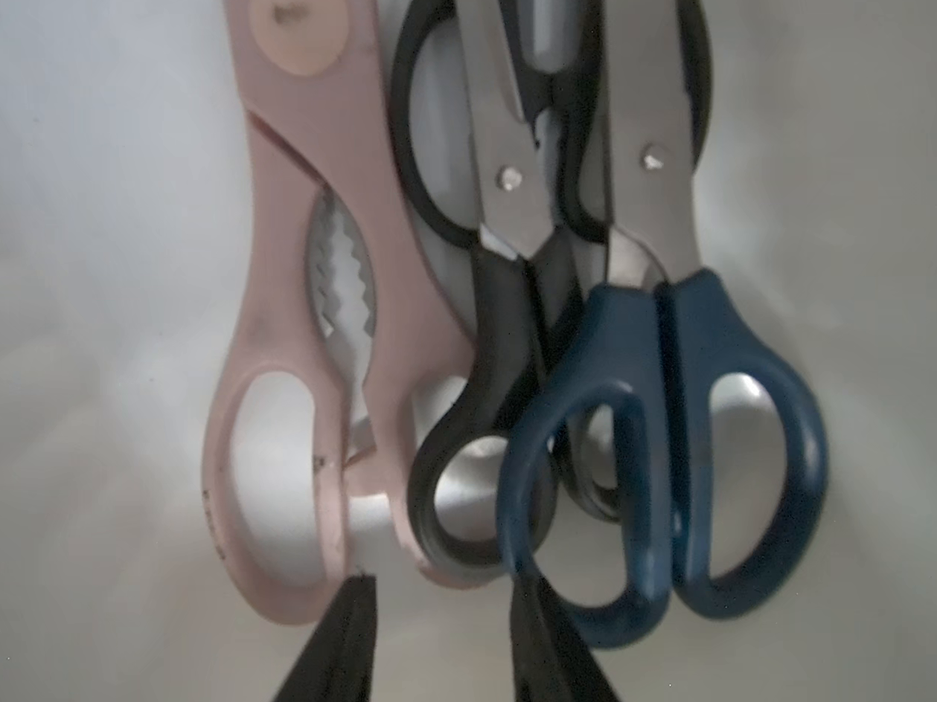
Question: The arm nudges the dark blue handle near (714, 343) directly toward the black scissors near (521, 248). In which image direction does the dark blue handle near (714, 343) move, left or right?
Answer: left

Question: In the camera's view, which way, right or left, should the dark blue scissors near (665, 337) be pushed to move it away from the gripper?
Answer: right

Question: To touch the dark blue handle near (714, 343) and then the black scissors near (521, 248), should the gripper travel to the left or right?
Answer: left

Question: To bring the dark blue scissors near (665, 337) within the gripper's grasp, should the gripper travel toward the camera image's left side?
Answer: no

